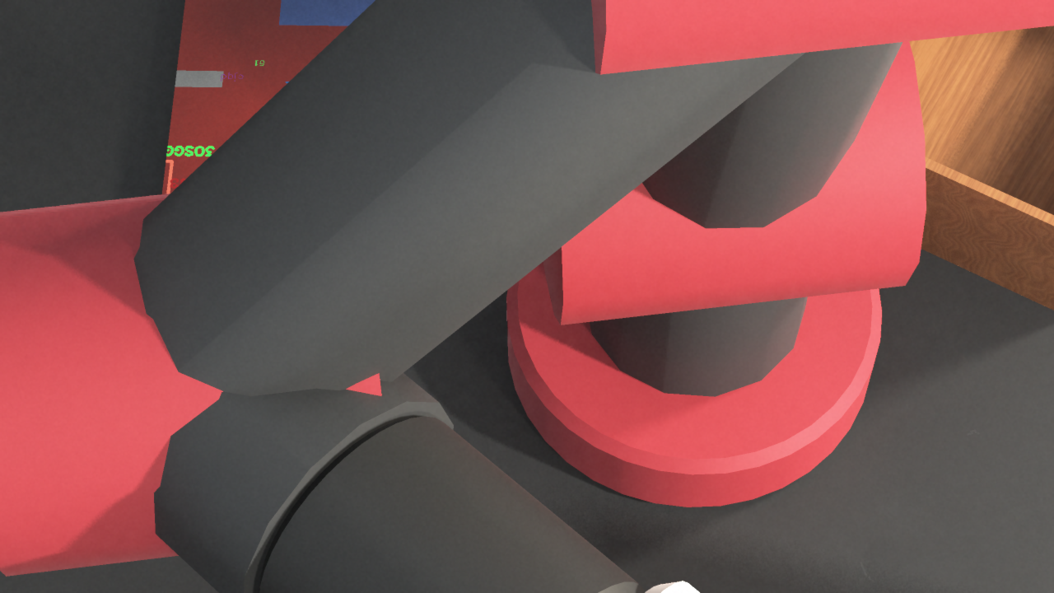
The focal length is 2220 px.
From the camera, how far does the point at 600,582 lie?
1.849ft

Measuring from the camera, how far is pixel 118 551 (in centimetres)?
61.9

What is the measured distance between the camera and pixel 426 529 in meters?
0.566

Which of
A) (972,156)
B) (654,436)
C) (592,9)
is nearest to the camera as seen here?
(592,9)

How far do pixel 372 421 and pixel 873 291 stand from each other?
27.7cm

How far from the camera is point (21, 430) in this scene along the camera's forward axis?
58.6 cm

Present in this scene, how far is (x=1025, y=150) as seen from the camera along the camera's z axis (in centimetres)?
87.2

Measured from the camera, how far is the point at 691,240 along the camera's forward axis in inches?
26.49

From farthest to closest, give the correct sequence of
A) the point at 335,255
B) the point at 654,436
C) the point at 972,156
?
the point at 972,156
the point at 654,436
the point at 335,255

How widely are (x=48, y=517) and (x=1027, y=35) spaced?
0.477 m

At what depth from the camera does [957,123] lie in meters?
0.878

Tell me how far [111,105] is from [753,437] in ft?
0.979

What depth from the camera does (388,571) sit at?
563mm

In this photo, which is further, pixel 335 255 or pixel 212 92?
pixel 212 92

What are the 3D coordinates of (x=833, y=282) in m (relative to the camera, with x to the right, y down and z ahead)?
(0.097, -0.004, 0.702)

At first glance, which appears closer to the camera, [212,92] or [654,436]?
[654,436]

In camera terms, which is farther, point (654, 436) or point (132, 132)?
point (132, 132)

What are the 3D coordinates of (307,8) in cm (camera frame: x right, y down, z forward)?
(-8.9, -11.6, 89.8)

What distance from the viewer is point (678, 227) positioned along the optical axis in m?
0.670

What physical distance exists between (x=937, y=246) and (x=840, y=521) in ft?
0.394

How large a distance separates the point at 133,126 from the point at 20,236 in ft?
0.914

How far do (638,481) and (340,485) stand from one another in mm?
227

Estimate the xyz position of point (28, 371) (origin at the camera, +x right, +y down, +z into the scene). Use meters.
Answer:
(-0.132, 0.020, 0.586)
